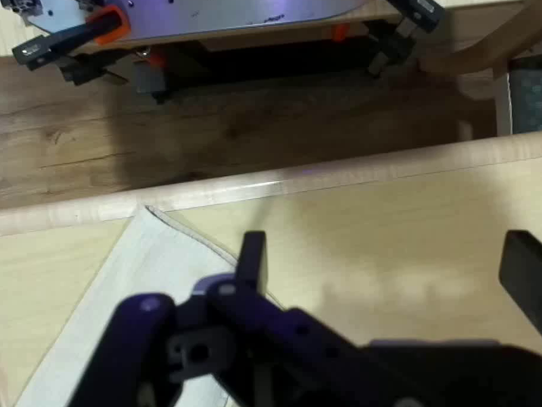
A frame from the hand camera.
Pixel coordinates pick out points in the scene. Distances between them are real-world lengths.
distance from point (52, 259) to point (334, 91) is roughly 0.93 m
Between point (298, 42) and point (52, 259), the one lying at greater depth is point (298, 42).
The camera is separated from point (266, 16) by 0.45 m.
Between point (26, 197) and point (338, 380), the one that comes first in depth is point (338, 380).
